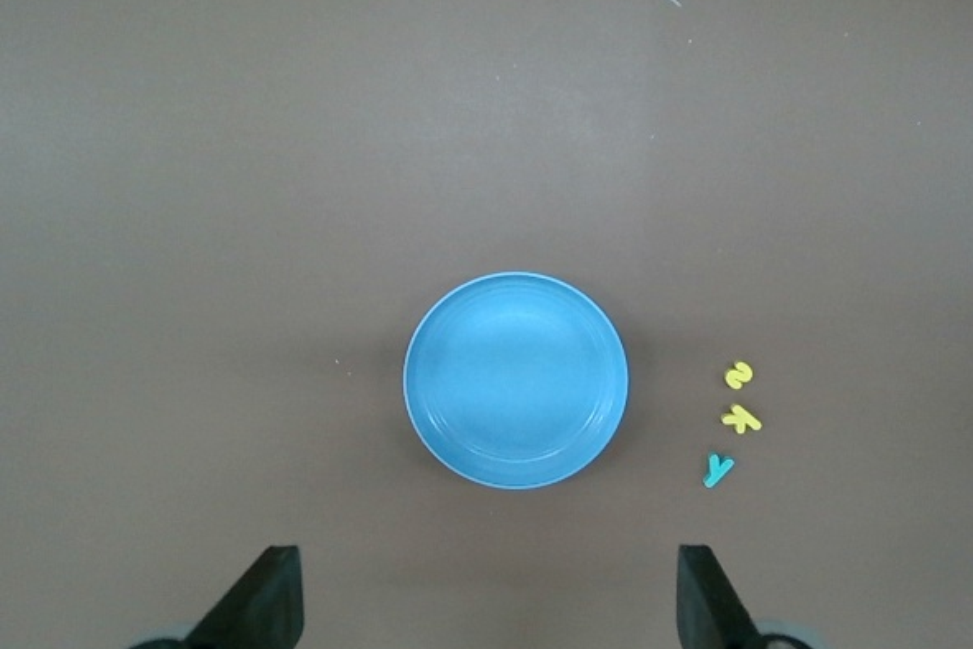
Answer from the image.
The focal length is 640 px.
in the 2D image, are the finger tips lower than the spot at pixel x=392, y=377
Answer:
yes
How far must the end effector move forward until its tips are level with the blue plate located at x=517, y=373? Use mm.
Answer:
416
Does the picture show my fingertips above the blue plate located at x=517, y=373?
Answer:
no
